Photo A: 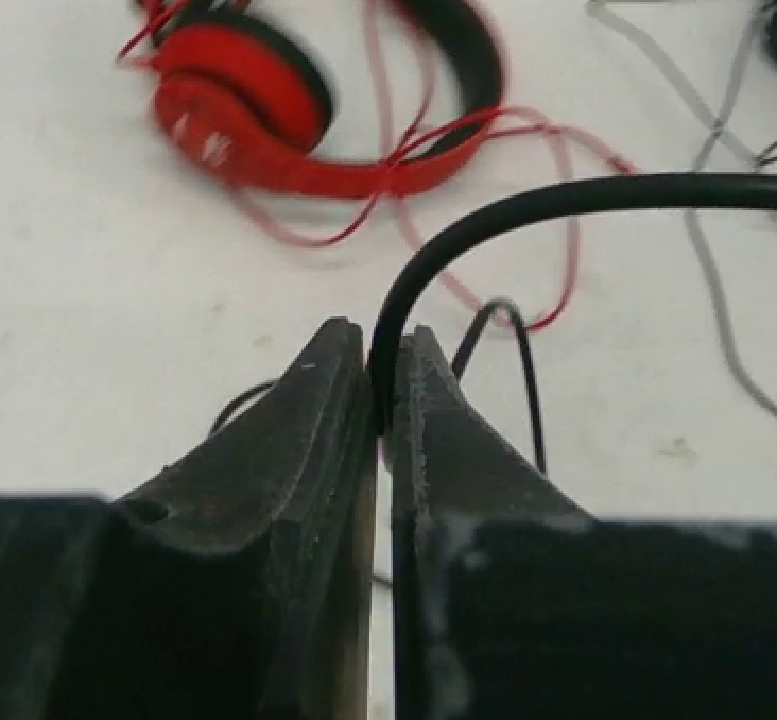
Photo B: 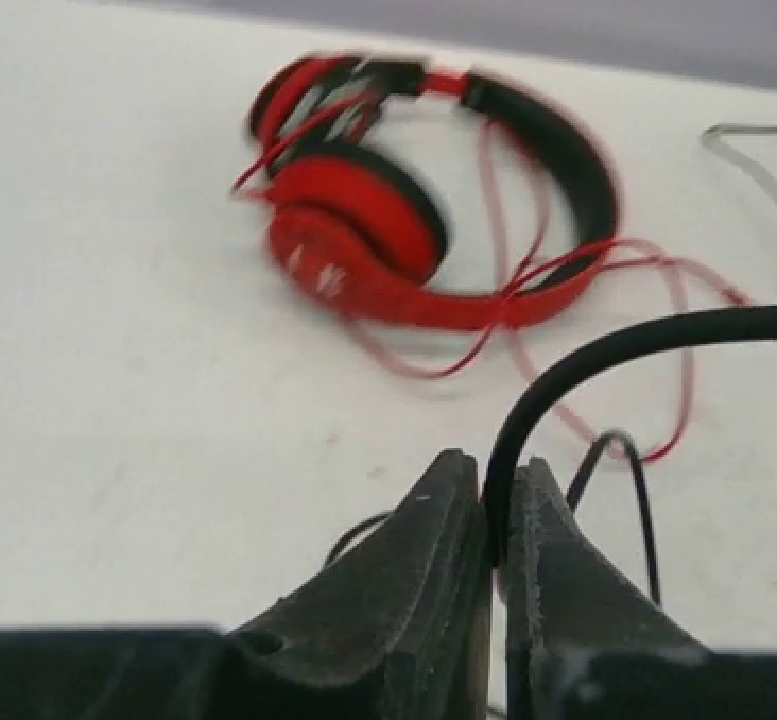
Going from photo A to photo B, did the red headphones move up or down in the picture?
down
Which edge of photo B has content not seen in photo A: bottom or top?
top
